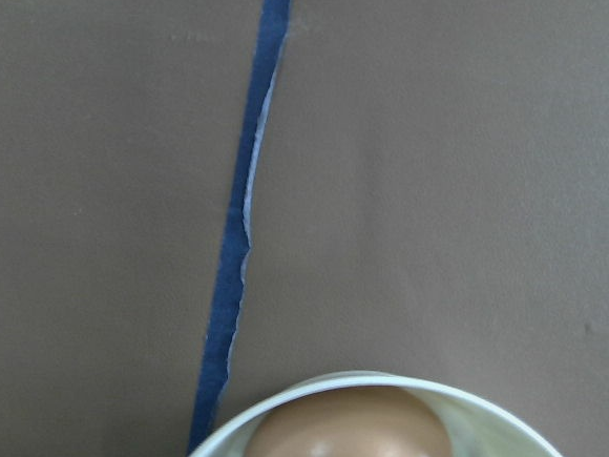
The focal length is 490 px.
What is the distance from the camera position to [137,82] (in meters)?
0.171

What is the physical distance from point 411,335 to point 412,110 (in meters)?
0.078

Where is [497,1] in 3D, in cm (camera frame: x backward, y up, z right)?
(-16.8, 7.9, 6.7)

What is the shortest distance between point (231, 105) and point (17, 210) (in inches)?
3.31

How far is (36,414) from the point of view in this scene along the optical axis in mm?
172

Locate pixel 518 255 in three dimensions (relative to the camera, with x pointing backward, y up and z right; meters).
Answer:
(-0.168, -0.009, 0.074)

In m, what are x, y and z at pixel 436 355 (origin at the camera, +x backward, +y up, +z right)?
(-0.169, -0.044, 0.046)

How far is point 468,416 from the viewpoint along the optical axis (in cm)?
15.6

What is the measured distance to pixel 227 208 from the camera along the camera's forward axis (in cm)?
17.0

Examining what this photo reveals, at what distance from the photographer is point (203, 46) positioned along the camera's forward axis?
17.0 centimetres

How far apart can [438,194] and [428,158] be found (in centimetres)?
1.3

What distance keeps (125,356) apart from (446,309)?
0.113 metres

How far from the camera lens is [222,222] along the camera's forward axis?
0.559 ft

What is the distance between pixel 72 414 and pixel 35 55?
12.7cm

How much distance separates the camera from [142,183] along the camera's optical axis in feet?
0.560

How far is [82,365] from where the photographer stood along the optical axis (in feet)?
0.562

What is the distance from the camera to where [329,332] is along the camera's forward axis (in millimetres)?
170

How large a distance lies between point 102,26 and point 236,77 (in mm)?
51
